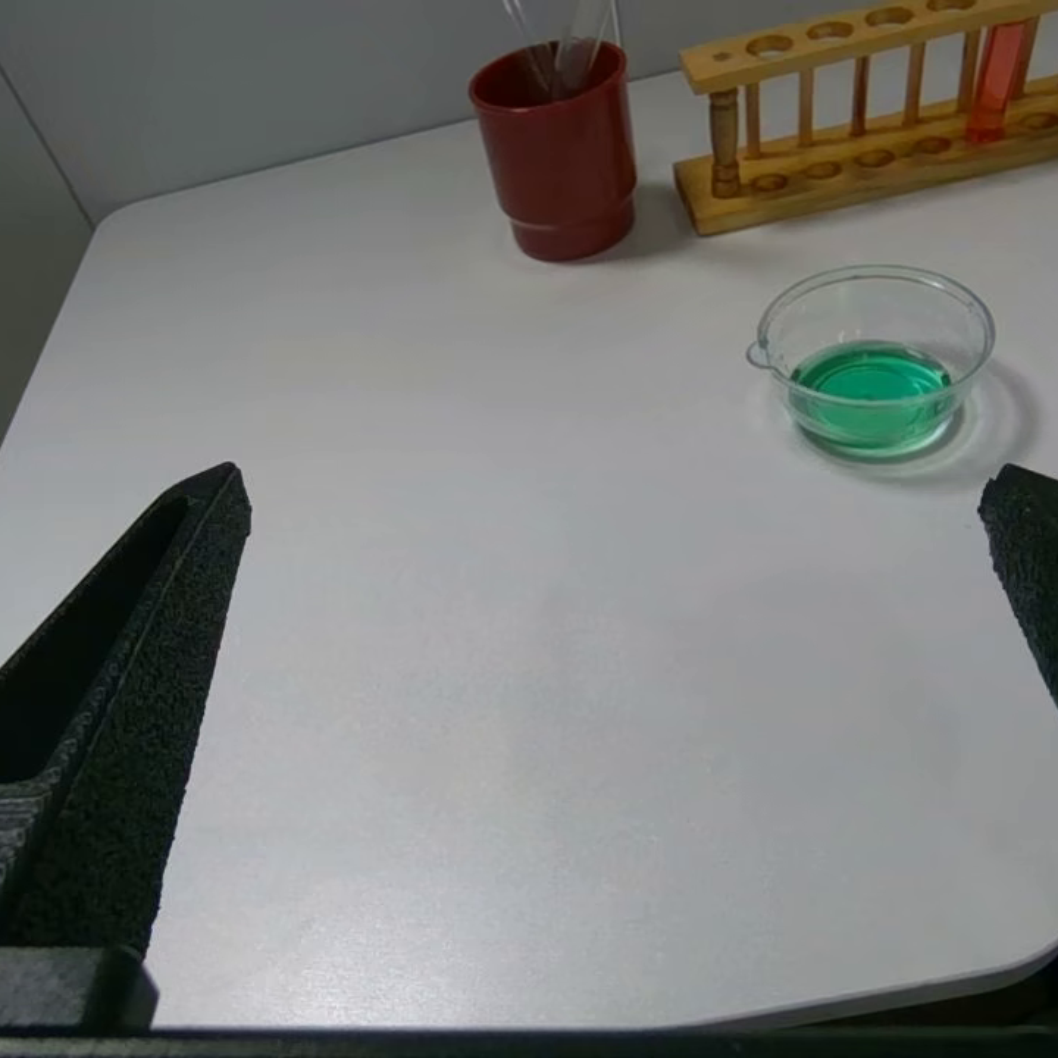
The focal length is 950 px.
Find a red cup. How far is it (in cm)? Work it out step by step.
Position in the image: (557, 144)
Endpoints: (488, 161), (631, 147)
Size in pixels = √((631 - 488)² + (161 - 147)²) = 144 px
True size ≈ 7.4 cm
Distance = focal length · true size / size in pixels = 950 · 7.4 / 144 = 48.8 cm
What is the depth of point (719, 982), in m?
0.257
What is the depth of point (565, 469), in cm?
40.6
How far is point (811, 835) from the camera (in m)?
0.280
